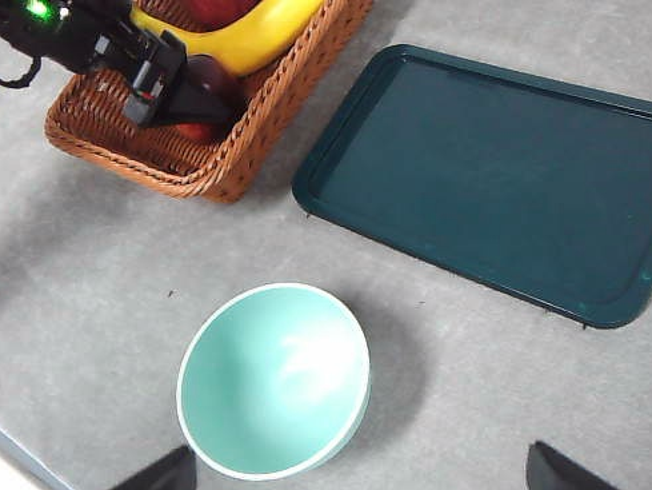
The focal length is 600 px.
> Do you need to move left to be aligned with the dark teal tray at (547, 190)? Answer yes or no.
No.
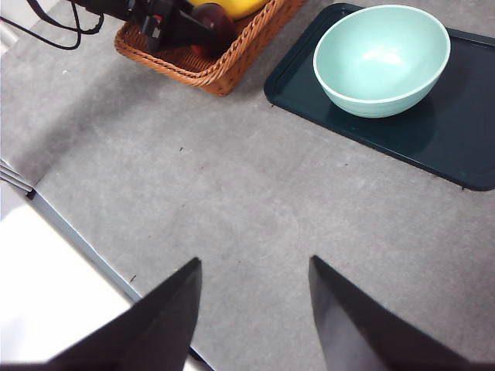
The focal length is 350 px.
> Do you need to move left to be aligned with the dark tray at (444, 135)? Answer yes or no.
No.
